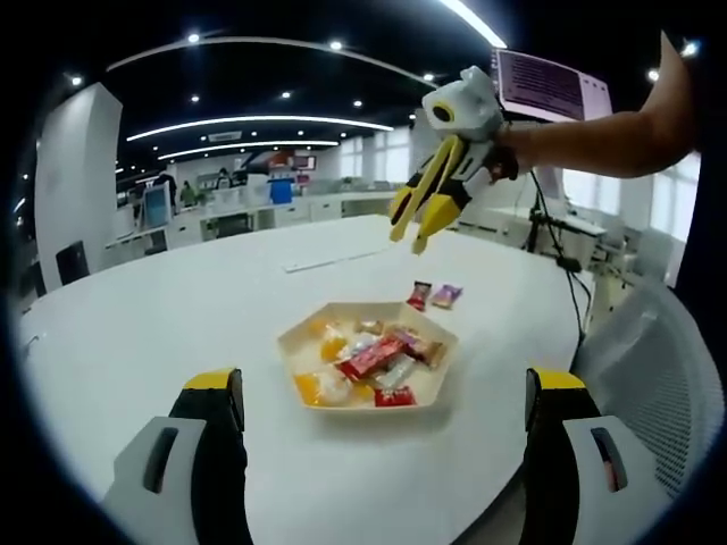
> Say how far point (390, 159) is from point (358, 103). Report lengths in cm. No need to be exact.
160 cm
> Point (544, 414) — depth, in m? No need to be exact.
0.06 m
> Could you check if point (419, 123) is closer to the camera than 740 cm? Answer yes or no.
yes
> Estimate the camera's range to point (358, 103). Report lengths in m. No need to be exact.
4.24 m
